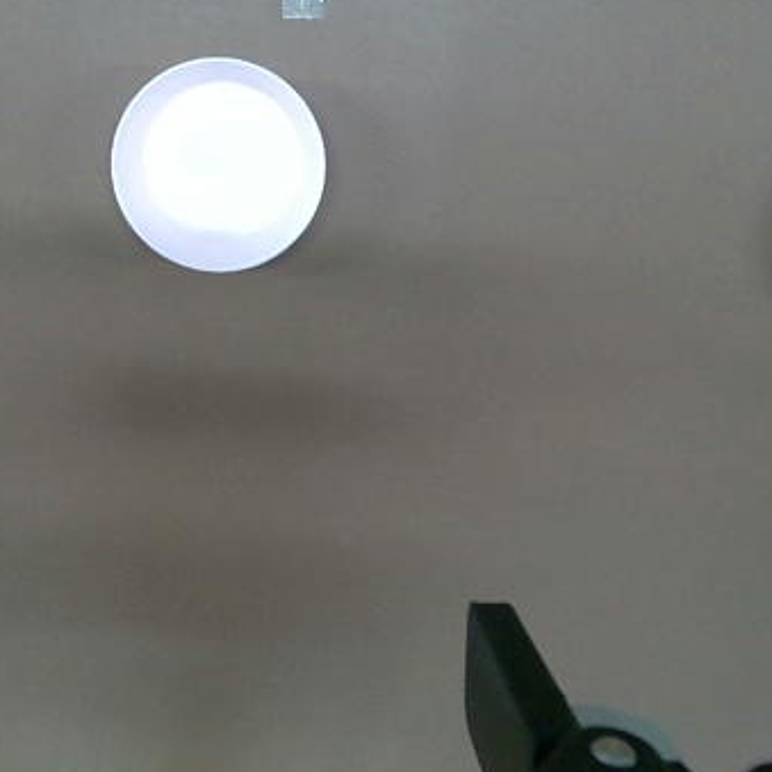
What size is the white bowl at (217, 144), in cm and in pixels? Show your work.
Physical size ≈ 12.4 cm
Edge pixels: (142, 89), (294, 240)
Size in the image = √((294 - 142)² + (240 - 89)²) = 214 px
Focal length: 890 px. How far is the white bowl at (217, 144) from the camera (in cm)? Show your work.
Depth = focal length · physical size / size in the image = 890 · 12.4 / 214 = 51.6 cm
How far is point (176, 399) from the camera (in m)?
0.568
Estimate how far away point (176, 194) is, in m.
0.531
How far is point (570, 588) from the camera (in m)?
0.593
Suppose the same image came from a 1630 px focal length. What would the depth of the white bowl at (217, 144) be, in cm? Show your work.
Depth = focal length · physical size / size in the image = 1630 · 12.4 / 214 = 94.4 cm
